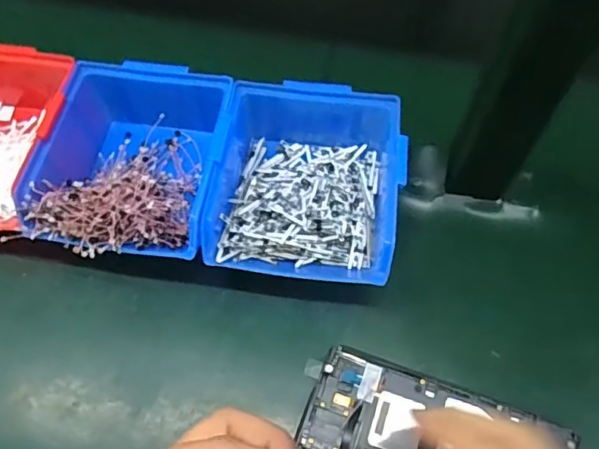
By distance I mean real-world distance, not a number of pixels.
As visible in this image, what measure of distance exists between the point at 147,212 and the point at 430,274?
8.07 inches

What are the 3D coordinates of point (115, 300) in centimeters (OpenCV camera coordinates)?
(-12.9, 5.3, 37.2)

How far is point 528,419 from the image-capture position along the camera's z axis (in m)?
0.313

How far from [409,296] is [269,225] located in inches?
4.40

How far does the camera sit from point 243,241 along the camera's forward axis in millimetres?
369

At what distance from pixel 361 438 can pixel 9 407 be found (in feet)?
0.737

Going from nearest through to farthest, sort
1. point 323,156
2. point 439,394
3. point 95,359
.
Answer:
point 439,394, point 95,359, point 323,156

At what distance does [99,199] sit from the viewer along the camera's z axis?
1.173 ft

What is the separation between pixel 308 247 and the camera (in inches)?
14.79

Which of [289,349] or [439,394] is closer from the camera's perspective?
[439,394]

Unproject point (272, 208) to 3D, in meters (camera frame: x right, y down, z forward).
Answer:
(-0.020, -0.012, 0.391)

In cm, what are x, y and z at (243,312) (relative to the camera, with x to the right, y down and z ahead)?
(-3.9, 6.2, 37.1)

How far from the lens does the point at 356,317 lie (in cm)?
36.9

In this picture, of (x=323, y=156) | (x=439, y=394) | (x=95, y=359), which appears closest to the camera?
(x=439, y=394)

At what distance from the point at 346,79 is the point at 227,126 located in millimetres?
168

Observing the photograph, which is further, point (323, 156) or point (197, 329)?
point (323, 156)

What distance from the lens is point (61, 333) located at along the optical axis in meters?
0.362

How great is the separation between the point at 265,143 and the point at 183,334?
0.535ft

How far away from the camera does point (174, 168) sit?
0.417 m

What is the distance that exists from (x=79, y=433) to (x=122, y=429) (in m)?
0.027

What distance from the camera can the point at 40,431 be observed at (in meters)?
0.335

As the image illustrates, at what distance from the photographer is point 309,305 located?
371mm

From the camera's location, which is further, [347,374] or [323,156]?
[323,156]
